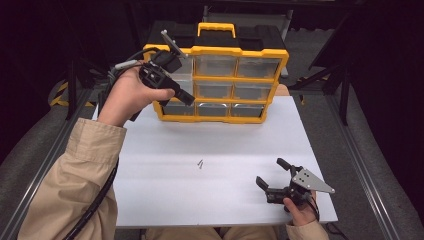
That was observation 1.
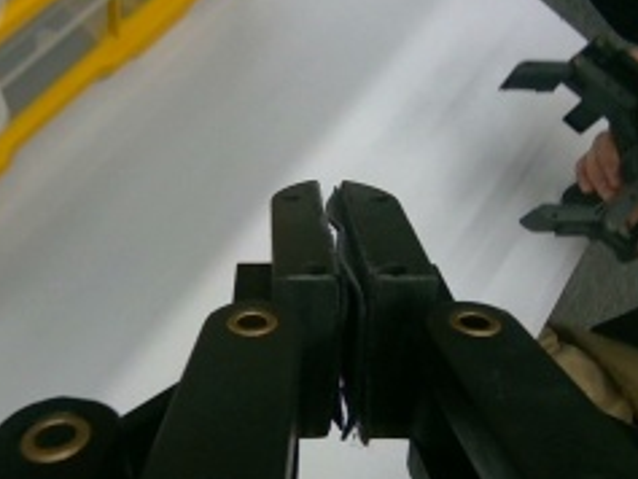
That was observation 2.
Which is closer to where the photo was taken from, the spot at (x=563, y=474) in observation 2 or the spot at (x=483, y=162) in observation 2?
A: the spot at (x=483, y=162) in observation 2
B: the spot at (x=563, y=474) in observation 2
B
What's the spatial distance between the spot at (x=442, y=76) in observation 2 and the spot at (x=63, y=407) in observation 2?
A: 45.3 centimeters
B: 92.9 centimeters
A
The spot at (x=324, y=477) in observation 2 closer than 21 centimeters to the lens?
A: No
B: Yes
A
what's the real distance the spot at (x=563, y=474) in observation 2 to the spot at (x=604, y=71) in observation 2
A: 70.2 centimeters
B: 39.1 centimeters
B
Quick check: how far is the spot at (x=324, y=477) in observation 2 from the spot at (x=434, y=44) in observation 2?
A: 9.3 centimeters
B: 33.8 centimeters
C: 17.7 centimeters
B
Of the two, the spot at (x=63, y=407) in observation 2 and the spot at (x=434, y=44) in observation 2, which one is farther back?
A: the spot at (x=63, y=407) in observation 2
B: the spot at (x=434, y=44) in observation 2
B
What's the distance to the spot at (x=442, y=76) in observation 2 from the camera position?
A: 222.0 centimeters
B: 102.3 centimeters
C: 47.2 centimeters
C
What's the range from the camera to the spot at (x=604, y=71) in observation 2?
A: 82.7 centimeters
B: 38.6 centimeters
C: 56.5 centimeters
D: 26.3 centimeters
B
